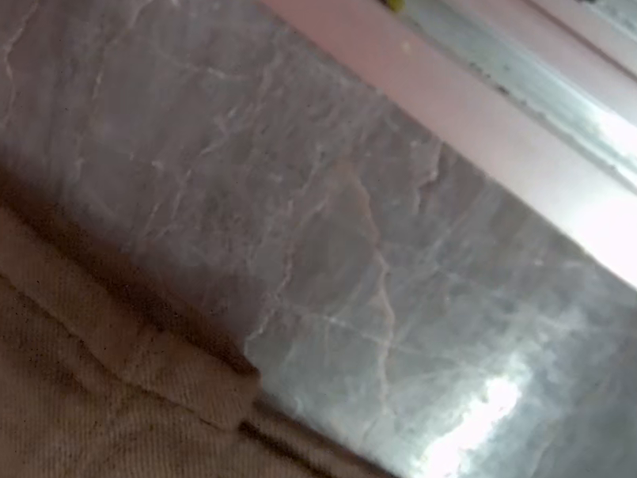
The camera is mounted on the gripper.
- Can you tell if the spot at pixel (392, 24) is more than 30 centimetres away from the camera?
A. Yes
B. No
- B
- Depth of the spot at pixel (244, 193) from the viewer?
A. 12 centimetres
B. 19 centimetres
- A
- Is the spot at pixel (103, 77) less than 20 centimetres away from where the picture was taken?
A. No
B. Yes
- B
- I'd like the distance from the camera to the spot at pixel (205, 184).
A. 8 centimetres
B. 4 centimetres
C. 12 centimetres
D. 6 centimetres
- C
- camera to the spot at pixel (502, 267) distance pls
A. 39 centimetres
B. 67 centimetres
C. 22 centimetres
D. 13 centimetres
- D
